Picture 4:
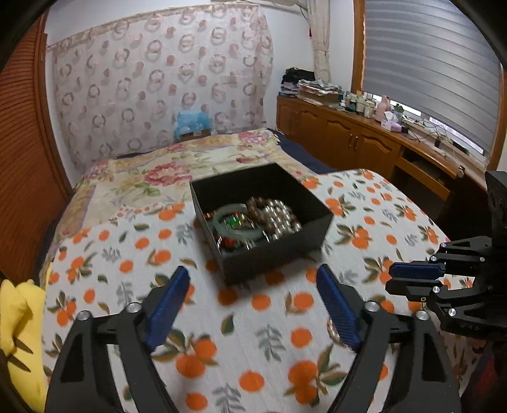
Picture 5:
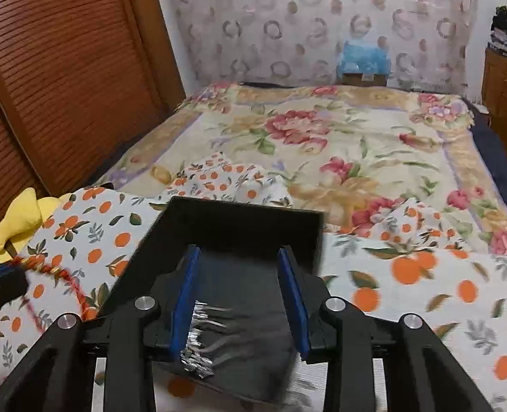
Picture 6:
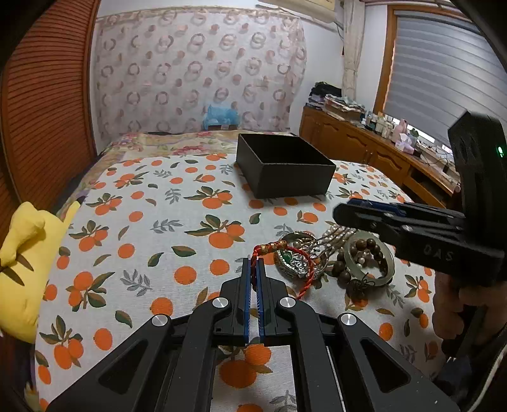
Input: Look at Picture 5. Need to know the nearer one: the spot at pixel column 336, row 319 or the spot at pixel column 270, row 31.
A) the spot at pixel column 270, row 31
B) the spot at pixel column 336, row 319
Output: B) the spot at pixel column 336, row 319
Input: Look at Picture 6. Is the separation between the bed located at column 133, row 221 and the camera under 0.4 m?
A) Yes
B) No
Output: A) Yes
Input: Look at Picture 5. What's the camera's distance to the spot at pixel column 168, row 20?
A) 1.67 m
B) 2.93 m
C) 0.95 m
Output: A) 1.67 m
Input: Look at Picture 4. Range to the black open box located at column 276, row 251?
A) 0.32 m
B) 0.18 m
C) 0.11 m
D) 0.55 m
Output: B) 0.18 m
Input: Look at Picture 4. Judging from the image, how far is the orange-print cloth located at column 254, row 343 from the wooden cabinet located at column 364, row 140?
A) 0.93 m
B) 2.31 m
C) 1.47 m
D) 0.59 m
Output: C) 1.47 m
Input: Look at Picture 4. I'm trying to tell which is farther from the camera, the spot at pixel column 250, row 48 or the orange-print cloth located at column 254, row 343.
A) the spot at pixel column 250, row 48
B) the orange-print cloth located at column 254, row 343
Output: A) the spot at pixel column 250, row 48
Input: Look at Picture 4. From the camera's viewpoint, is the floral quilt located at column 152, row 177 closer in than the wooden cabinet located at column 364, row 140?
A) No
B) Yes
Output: B) Yes
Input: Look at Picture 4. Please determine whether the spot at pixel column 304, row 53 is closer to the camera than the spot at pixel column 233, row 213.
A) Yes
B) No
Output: B) No
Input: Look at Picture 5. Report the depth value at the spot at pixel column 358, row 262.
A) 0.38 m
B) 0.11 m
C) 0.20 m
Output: C) 0.20 m
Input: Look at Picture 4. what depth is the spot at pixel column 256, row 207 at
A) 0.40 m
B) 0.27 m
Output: B) 0.27 m
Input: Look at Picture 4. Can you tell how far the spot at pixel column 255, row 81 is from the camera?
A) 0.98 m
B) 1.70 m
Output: B) 1.70 m
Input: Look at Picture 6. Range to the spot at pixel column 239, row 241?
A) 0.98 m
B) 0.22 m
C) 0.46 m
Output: B) 0.22 m
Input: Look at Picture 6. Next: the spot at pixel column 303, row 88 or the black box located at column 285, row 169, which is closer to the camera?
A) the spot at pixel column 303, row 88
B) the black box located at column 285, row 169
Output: B) the black box located at column 285, row 169
